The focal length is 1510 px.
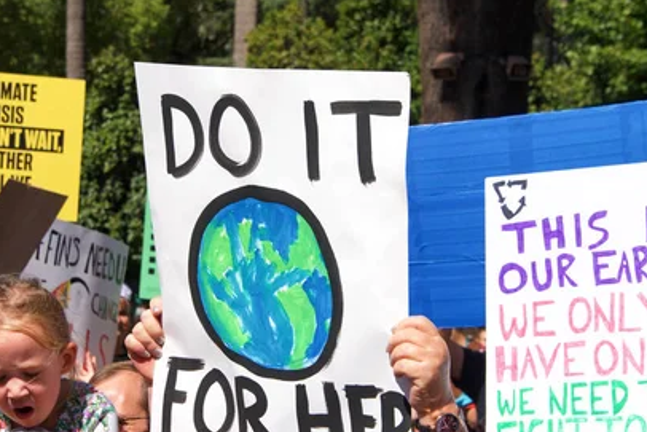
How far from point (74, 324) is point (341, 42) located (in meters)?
16.0

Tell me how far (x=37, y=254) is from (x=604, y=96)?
13.1 m

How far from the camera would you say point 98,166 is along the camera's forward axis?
17.2 m

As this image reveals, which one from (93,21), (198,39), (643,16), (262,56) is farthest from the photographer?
(198,39)

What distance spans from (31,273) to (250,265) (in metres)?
3.45

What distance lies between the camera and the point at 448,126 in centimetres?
385

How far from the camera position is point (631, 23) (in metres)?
17.1

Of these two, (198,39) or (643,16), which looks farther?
(198,39)

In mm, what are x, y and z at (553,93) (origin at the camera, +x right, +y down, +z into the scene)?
(3613, -1925, 23837)

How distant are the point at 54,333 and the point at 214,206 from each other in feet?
1.82

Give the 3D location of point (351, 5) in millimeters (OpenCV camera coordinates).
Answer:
(399, -3021, 21734)

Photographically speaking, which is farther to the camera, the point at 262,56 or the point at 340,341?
the point at 262,56

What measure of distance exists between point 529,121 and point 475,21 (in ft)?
13.0

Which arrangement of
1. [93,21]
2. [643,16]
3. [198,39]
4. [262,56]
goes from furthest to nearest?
[198,39] → [93,21] → [262,56] → [643,16]

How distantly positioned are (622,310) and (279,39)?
18.2m

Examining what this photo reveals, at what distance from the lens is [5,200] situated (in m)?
4.37

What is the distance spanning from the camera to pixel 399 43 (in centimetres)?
2157

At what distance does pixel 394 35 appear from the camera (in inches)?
844

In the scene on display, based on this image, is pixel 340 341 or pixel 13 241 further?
pixel 13 241

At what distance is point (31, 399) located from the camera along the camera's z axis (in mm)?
3237

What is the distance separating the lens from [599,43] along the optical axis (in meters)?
18.1

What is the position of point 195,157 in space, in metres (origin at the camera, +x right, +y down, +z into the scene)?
(-0.26, -0.12, 3.06)

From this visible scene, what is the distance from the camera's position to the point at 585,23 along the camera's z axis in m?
17.8
